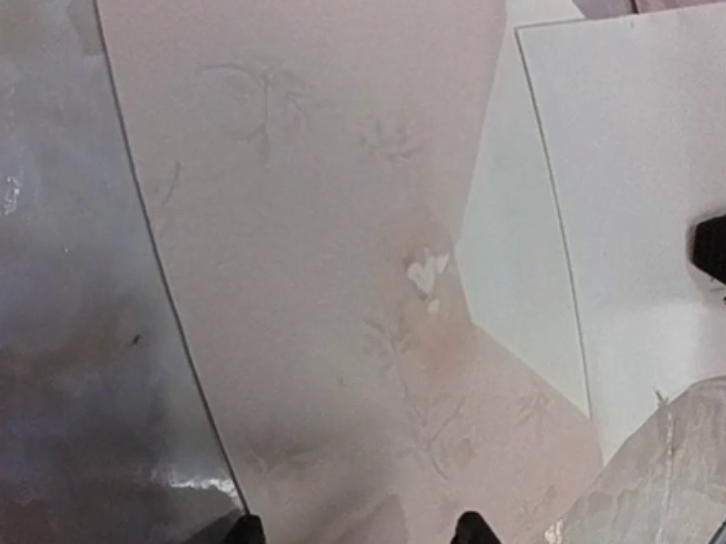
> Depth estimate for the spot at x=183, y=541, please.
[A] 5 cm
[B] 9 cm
B
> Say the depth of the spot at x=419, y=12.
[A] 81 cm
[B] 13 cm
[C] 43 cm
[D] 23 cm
B
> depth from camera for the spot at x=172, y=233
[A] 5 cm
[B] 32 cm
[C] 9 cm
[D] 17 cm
C
